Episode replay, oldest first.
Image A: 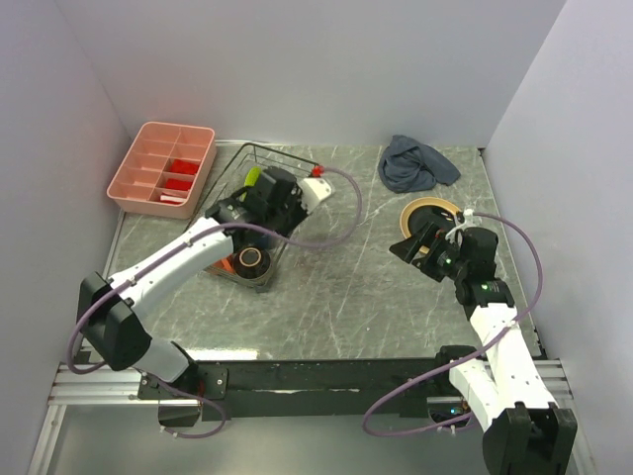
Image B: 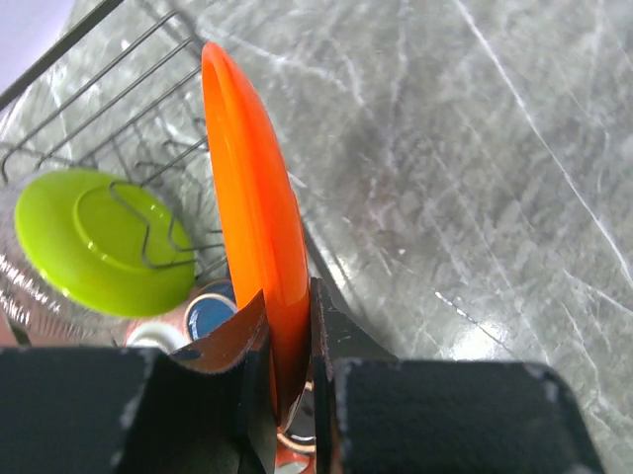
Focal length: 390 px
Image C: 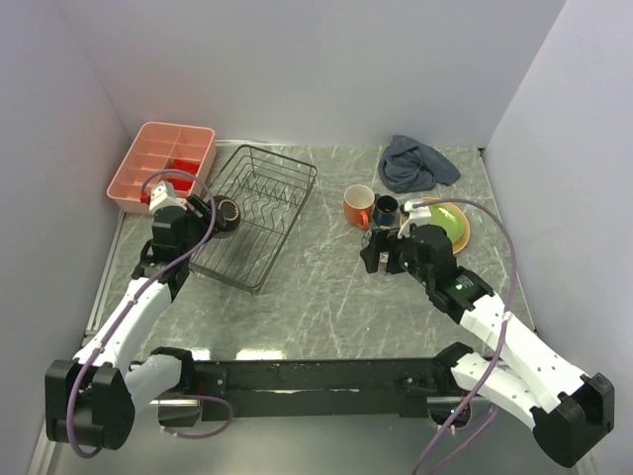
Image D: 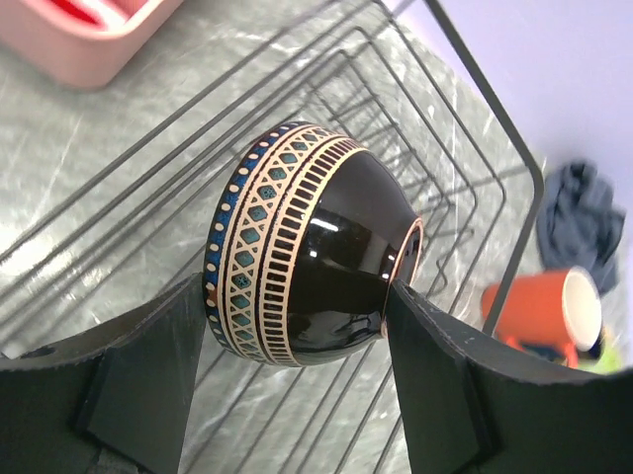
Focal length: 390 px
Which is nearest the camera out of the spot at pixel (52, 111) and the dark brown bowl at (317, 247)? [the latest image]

the dark brown bowl at (317, 247)

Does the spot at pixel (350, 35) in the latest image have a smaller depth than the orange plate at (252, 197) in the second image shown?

no

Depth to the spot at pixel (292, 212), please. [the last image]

roughly 12.7 centimetres

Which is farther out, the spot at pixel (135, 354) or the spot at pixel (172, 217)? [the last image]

the spot at pixel (172, 217)

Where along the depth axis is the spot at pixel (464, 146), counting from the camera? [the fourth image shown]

roughly 51.4 centimetres

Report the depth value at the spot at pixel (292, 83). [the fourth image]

roughly 36.9 centimetres

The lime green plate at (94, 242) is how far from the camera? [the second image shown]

roughly 28.5 centimetres

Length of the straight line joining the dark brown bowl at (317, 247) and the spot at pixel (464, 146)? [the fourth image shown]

roughly 45.2 centimetres

